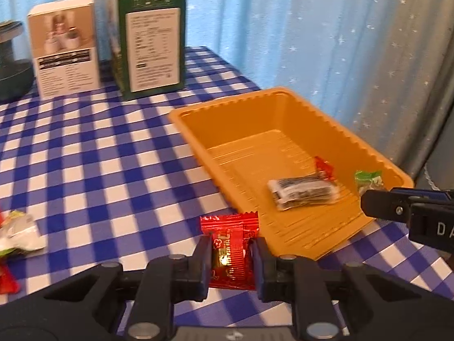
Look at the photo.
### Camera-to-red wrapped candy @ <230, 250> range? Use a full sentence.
The camera sees the red wrapped candy @ <230, 250> at a depth of 14.4 centimeters.

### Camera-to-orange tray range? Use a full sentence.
The camera sees the orange tray at a depth of 42.2 centimeters.

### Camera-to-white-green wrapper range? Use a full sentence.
The camera sees the white-green wrapper at a depth of 25.8 centimeters.

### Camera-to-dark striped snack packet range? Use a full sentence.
The camera sees the dark striped snack packet at a depth of 36.4 centimeters.

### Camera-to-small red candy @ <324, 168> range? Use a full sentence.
The camera sees the small red candy @ <324, 168> at a depth of 37.2 centimeters.

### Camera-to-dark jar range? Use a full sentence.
The camera sees the dark jar at a depth of 48.5 centimeters.

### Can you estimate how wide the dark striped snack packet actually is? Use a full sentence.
Side to side, the width of the dark striped snack packet is about 3.5 centimeters.

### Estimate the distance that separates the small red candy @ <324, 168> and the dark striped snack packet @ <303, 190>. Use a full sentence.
The Euclidean distance from the small red candy @ <324, 168> to the dark striped snack packet measures 4.1 centimeters.

